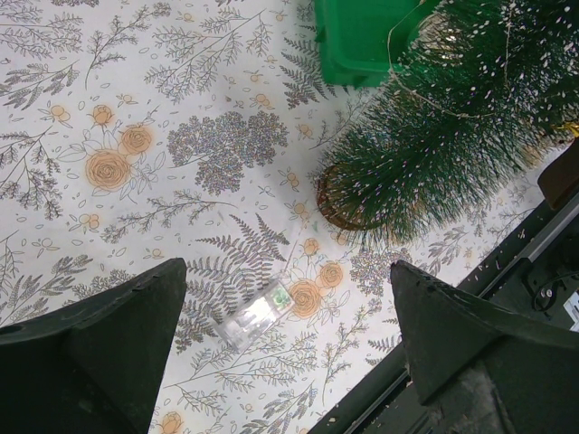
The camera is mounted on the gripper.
1. Which of the spot at x=546, y=61 and the spot at x=534, y=241 is at the greater distance from the camera? Answer in JSON.
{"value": "spot at x=534, y=241"}
2. Estimate how far from the lens the spot at x=135, y=263 is. [millimeters] Answer in JSON.
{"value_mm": 336}
3. What's the camera-distance offset of the spot at x=343, y=63 beyond the spot at x=548, y=115 in millimeters? Answer in JSON.
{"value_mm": 191}
4. Of the spot at x=156, y=105 and the spot at x=397, y=139, which is a longer way from the camera? Answer in JSON.
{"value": "spot at x=156, y=105"}
5. In the actual world, the spot at x=135, y=263 is how far from the spot at x=343, y=63 in millimeters? Answer in JSON.
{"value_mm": 297}
